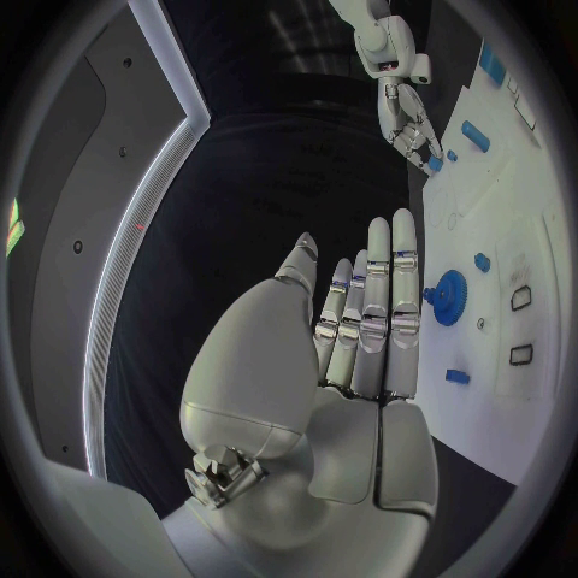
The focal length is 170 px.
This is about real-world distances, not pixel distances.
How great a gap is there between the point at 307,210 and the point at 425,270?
52.1 cm

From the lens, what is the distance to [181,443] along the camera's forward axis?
1.713 feet

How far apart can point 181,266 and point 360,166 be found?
98.6cm

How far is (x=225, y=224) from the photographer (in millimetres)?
727

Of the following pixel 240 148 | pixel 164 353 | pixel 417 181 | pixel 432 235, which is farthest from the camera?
pixel 240 148

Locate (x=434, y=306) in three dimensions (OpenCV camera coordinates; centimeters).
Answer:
(20.3, 2.0, 18.0)

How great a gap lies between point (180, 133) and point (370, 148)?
1.431 m

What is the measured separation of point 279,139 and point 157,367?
1199 millimetres

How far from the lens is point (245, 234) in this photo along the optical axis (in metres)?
0.695

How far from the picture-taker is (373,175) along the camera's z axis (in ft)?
2.137

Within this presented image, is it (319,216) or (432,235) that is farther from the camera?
(319,216)

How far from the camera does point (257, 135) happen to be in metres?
0.839

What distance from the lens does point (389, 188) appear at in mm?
625

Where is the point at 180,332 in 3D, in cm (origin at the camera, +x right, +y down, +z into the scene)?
(-52.1, 16.3, 64.8)

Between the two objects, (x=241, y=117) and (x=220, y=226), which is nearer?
(x=220, y=226)

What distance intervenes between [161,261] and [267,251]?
0.666m

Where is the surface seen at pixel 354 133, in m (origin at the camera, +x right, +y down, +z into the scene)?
(0.355, -0.709, 0.725)

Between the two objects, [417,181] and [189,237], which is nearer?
[417,181]

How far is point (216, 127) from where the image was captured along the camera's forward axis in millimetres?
997

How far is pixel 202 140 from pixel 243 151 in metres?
0.536

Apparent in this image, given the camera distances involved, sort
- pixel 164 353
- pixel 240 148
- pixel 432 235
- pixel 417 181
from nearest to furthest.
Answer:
pixel 432 235
pixel 417 181
pixel 164 353
pixel 240 148

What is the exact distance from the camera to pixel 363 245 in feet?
1.958

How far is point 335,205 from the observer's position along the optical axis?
650 millimetres
